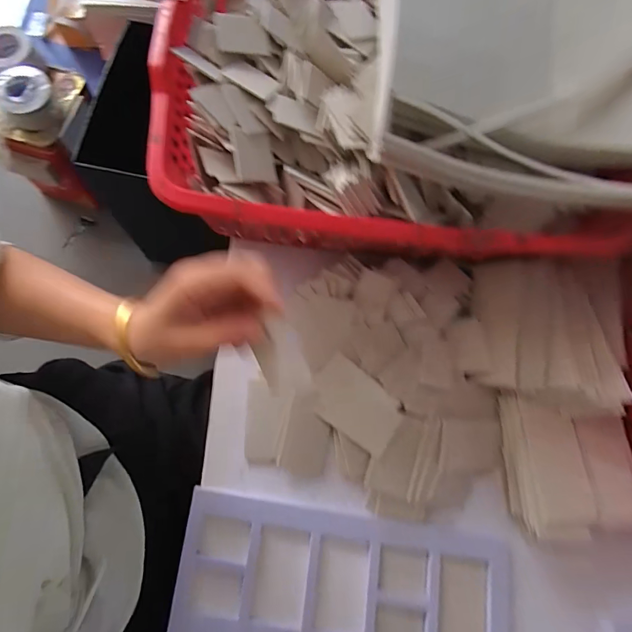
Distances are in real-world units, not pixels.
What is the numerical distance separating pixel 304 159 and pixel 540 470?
1.386ft

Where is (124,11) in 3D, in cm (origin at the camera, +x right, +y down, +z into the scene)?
(-51.1, -80.8, 95.6)

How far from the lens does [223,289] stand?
0.260 metres

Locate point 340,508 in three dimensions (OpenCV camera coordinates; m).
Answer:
(0.021, 0.209, 0.461)

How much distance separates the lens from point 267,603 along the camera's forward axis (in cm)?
43.6

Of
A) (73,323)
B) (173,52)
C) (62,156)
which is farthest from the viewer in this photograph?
(62,156)

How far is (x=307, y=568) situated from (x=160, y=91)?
20.28 inches

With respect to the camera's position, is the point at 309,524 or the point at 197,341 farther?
the point at 309,524

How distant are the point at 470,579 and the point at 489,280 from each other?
0.328 m

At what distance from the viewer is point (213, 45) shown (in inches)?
15.51

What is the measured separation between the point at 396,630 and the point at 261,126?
1.756ft

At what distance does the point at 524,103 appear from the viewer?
36.1 cm

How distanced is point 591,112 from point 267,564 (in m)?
0.544

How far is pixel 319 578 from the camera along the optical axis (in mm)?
449

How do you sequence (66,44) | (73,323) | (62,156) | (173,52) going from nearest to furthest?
1. (73,323)
2. (173,52)
3. (62,156)
4. (66,44)

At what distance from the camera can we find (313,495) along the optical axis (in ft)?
1.526

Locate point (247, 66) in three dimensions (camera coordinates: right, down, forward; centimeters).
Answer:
(-7.5, -26.8, 40.4)

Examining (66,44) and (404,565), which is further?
(66,44)

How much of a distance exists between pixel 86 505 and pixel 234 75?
17.17 inches

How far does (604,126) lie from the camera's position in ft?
1.241

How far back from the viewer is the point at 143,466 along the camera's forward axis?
49.0 centimetres

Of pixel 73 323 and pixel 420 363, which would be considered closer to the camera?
pixel 73 323

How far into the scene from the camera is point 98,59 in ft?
4.113
